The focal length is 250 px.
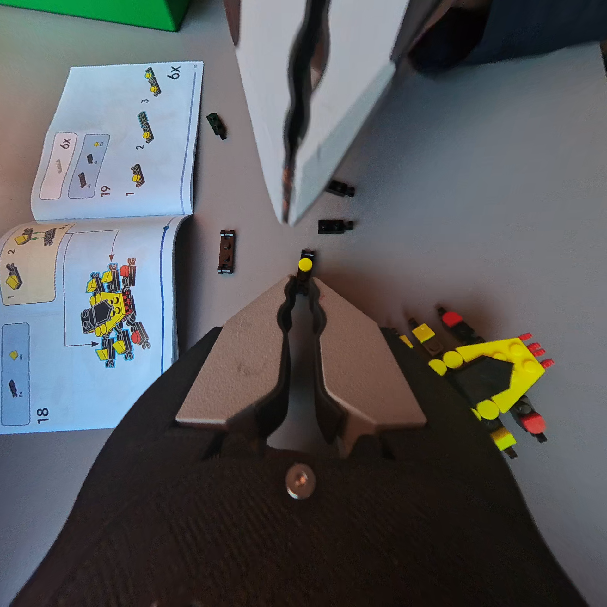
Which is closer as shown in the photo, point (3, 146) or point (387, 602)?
point (387, 602)

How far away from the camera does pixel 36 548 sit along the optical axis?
12.5 centimetres

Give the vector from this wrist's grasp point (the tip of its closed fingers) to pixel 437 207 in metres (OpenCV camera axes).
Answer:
(0.088, -0.048, 0.014)

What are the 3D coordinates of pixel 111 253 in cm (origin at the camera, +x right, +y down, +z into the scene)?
(-10.6, -2.7, 14.0)

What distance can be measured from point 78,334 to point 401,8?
19.6 centimetres

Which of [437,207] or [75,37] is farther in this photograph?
[75,37]

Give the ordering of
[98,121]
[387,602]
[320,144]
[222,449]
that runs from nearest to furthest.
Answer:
[387,602] → [222,449] → [320,144] → [98,121]

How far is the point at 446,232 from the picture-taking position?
0.162m

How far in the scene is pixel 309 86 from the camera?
12.2 centimetres

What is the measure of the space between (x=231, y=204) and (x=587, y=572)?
0.269m

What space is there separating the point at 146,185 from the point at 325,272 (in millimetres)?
131

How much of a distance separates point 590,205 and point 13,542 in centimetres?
37.8

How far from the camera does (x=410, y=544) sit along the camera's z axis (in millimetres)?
42

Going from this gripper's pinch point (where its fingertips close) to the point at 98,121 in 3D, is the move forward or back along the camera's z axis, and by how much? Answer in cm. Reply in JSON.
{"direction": "forward", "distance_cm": 3.2}

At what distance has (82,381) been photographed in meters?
0.136

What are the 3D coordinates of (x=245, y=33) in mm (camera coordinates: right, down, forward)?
(-21, -98, 92)

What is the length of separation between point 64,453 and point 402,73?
1.083ft

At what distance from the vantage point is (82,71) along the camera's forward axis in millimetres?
198

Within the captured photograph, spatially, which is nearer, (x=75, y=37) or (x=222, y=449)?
(x=222, y=449)

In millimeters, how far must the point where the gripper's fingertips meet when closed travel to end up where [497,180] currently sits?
148

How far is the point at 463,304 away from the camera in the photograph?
0.151m

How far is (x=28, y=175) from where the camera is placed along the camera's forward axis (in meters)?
0.177

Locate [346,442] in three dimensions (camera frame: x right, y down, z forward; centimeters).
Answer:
(1.2, 4.0, 7.3)

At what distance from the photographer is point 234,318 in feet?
0.327

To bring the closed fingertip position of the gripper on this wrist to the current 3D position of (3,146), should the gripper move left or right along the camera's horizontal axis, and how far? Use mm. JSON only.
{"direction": "left", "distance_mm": 215}

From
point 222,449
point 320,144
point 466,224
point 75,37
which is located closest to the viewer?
point 222,449
